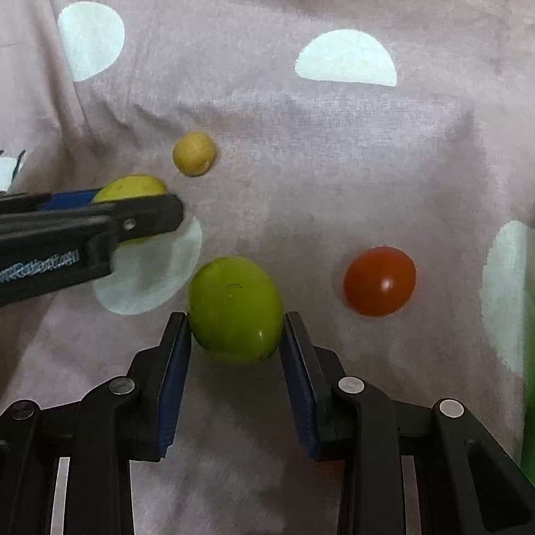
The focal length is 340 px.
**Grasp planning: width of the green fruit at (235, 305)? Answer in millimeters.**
30mm

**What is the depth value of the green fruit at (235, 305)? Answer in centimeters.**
10.2cm

